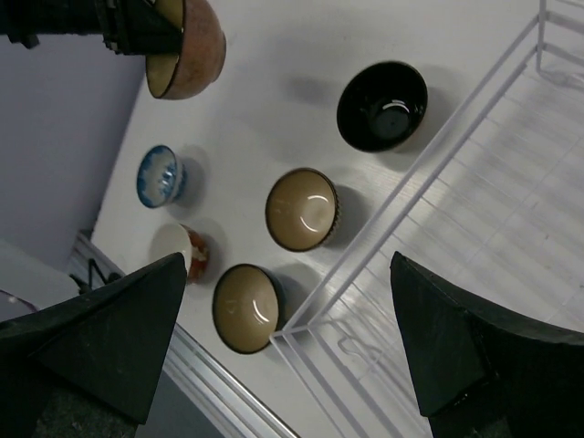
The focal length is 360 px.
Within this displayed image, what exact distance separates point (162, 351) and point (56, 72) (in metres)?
0.83

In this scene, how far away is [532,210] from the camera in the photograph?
38.0cm

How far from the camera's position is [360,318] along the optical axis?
0.47 m

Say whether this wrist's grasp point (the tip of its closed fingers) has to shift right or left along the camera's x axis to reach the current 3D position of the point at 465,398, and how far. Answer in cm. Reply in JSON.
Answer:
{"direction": "right", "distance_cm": 4.4}

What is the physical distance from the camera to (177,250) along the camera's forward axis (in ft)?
2.17

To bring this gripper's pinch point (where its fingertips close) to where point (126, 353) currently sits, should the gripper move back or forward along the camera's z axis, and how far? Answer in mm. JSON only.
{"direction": "back", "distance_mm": 50}

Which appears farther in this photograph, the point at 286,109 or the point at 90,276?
the point at 90,276

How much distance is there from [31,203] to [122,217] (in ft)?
0.66

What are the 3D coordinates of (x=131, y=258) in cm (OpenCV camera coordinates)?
(-35.9, 8.9, 76.7)

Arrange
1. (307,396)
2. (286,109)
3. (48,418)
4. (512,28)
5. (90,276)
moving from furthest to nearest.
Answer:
(90,276) > (286,109) > (307,396) > (512,28) > (48,418)

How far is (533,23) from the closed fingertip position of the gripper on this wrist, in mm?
323

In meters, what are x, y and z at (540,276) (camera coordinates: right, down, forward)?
(0.250, 0.062, 0.368)

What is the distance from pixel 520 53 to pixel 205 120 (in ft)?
1.69

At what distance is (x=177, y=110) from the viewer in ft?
2.42

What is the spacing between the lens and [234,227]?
2.012ft

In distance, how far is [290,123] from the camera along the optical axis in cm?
57.2

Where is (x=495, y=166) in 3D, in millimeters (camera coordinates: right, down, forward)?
(222, -57, 404)

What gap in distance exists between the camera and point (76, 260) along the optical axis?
88.9cm

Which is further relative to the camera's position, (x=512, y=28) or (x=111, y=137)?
(x=111, y=137)

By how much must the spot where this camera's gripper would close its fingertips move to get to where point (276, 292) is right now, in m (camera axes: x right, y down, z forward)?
(-0.024, 0.081, 0.324)

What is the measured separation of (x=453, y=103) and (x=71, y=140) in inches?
31.22

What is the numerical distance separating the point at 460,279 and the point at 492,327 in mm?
367

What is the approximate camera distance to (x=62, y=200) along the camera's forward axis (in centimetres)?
83.7

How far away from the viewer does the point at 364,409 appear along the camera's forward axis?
1.485ft

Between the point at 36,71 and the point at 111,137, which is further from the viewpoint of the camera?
the point at 111,137

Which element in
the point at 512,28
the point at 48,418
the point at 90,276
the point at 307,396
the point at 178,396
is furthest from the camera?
the point at 90,276

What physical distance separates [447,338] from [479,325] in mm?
16
